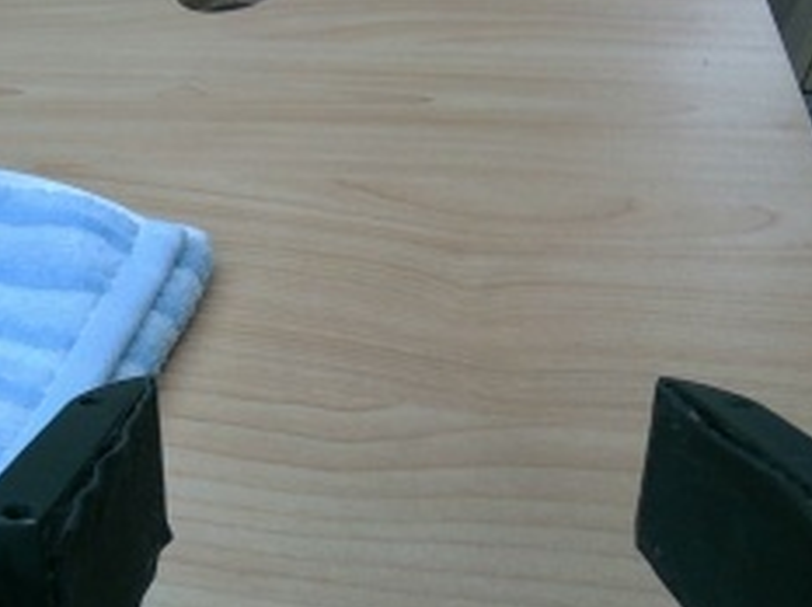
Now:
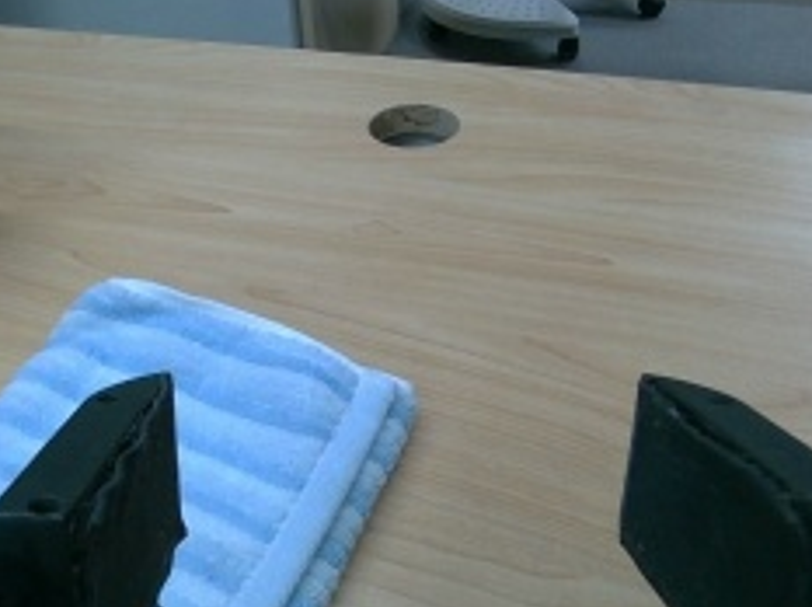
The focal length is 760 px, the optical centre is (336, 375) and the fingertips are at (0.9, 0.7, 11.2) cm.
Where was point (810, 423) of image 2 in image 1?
[634, 230]
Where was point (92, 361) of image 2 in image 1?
out of view
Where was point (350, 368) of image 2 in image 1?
[128, 216]
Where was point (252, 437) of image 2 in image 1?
[21, 304]
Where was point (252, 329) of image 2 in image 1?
[15, 188]
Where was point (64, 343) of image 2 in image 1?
out of view
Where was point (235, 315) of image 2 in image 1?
out of view
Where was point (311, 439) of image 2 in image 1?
[82, 294]
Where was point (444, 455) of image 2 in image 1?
[247, 304]
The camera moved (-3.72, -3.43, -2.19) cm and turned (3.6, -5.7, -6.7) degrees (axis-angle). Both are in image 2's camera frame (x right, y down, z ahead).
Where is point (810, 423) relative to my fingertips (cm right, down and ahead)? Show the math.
Same point in image 1: (634, 230)
Lens distortion: small
With the camera's turn undone = (634, 230) rotated by (-3.6, 5.7, 6.7) degrees = (735, 315)
Disparity in y = 315 - 423 = -108 px
Pixels from centre = 315 - 375 = -60 px
Depth = (focal length * move down - pixels from centre * move ahead) / disparity = (760 * (-3.43) - (-60) * (-2.19)) / (-108) = (-2606.8 - 131.4) / (-108) = -2738.2 / (-108) = 25.4 cm
Right of the camera: about 16.0 cm
Down from the camera: about 1.6 cm
From the fingertips = (right, down, depth) - fingertips = (16.0, 1.6, 25.4) - (0.9, 0.7, 11.2) = (15.1, 0.9, 14.2) cm
Between the fingers? no
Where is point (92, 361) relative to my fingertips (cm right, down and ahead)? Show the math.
Same point in image 1: out of view, so can't triangulate
Estimated depth: about 26.2 cm
Right of the camera = (x - centre x) * depth / focal length = (92 - 336) * 26.2 / 760 = -8.4 cm
Down from the camera = (y - centre y) * depth / focal length = (361 - 375) * 26.2 / 760 = -0.5 cm
From the fingertips = (right, down, depth) - fingertips = (-8.4, -0.5, 26.2) - (0.9, 0.7, 11.2) = (-9.3, -1.2, 15.0) cm
Between the fingers? no
